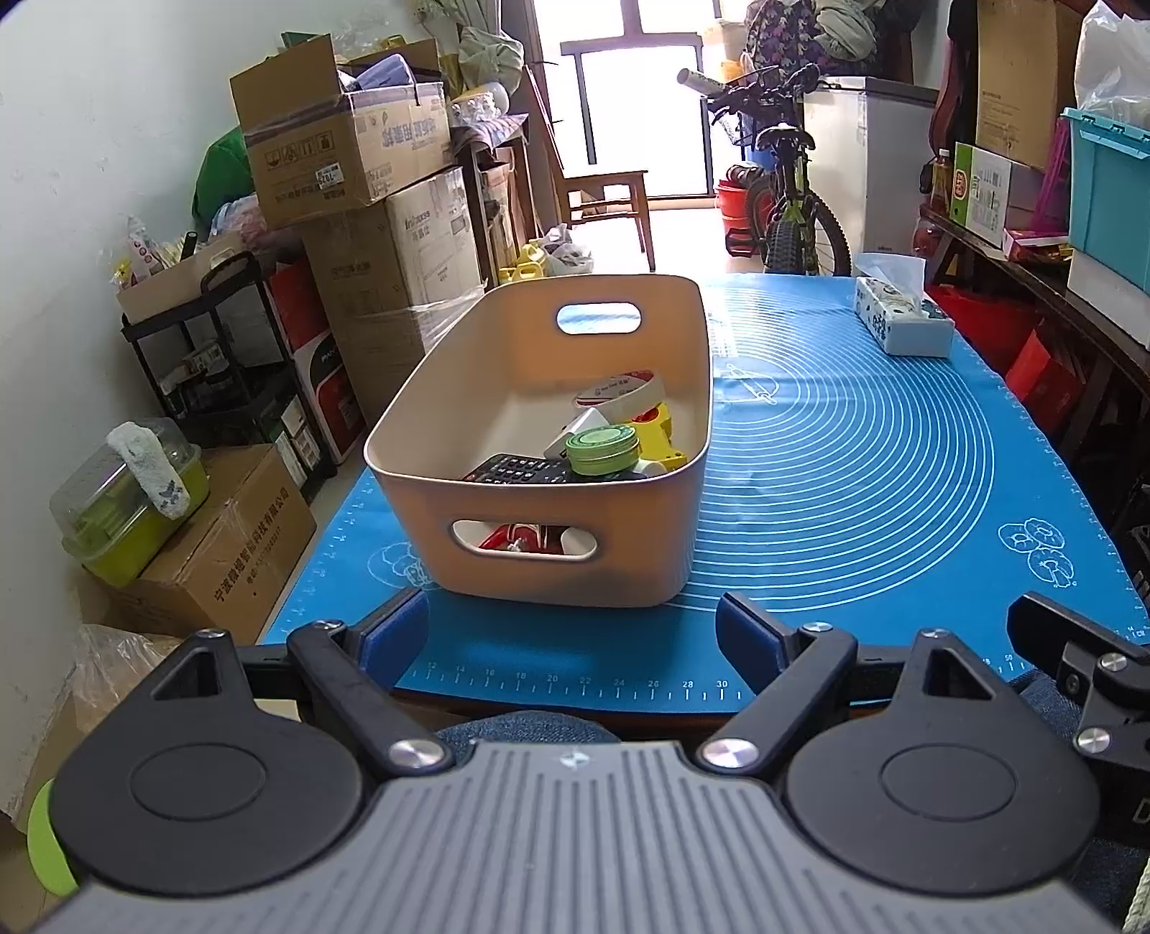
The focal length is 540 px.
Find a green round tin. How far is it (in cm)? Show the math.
Pixel: (602, 450)
Edges: (565, 458), (639, 445)
Size in pixels = √((639 − 565)² + (458 − 445)²) = 75 px
True size ≈ 4.9 cm
Distance from the camera = focal length × true size / size in pixels = 540 × 4.9 / 75 = 35.3 cm
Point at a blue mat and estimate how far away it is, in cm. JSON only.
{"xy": [863, 460], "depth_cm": 40.3}
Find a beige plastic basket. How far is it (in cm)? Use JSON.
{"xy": [633, 554], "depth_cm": 27.8}
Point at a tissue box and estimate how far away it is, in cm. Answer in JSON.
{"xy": [903, 317], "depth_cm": 49.8}
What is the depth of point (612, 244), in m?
2.288
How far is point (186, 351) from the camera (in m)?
1.036
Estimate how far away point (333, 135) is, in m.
0.757
